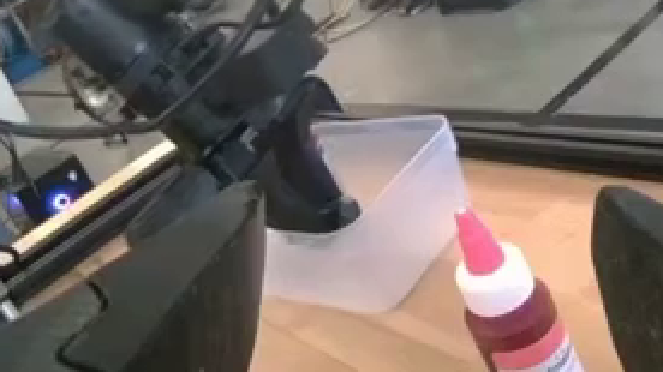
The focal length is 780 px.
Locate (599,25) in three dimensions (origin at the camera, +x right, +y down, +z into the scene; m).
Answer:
(1.054, -0.632, 2.974)

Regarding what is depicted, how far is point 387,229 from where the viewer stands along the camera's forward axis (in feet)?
1.508

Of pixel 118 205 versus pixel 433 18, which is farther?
pixel 433 18

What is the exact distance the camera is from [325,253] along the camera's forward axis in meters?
0.469

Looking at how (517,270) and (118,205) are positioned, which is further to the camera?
(118,205)

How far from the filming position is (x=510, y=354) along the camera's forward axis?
1.002 ft

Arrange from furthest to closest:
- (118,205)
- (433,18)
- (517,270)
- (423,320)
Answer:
1. (433,18)
2. (118,205)
3. (423,320)
4. (517,270)

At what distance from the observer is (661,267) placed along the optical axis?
87mm

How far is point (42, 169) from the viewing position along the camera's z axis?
2816 millimetres

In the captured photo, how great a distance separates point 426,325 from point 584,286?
3.57 inches

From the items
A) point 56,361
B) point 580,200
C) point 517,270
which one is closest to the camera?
point 56,361

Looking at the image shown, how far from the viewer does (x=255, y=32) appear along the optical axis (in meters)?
0.429

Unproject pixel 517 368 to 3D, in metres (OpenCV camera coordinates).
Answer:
(0.072, 0.070, 0.307)

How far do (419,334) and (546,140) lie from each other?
0.178 metres

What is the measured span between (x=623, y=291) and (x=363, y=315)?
39.6 cm

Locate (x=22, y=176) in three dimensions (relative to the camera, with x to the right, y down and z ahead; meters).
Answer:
(-1.077, -0.039, 2.765)

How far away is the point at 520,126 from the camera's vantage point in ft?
1.874

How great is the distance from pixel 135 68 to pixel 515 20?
10.551 feet

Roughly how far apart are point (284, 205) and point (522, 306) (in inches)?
8.11

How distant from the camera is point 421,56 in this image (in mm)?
3580

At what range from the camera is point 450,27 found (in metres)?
3.733

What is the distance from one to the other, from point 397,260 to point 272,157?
0.097 m

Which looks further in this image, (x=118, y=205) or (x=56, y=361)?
(x=118, y=205)
